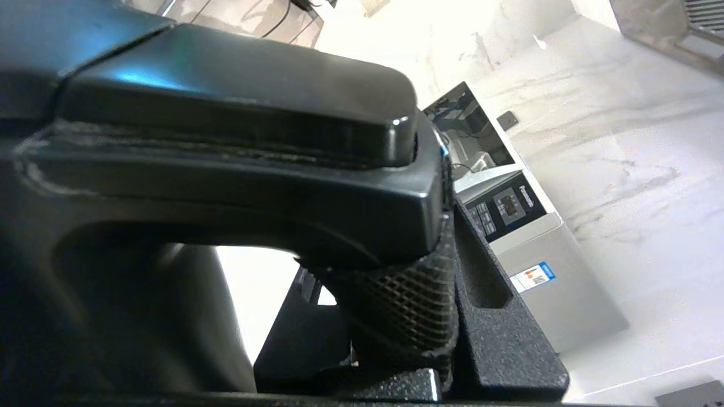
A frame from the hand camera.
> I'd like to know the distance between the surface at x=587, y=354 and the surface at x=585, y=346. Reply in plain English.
Straight-line distance, the surface at x=587, y=354 to the surface at x=585, y=346: 1.6 cm.
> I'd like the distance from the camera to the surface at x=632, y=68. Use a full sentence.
Seen from the camera, the surface at x=632, y=68 lies at a depth of 95.8 cm.
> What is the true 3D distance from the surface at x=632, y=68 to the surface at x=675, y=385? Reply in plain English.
Straight-line distance, the surface at x=632, y=68 to the surface at x=675, y=385: 79.7 cm.
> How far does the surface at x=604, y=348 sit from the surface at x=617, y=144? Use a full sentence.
The distance from the surface at x=617, y=144 to the surface at x=604, y=348 is 49.3 cm.
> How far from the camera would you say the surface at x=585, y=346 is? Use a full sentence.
The z-distance from the camera to the surface at x=585, y=346 is 67.2 cm.
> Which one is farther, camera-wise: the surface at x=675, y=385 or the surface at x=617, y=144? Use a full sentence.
When the surface at x=675, y=385 and the surface at x=617, y=144 are compared by camera distance, the farther is the surface at x=617, y=144.
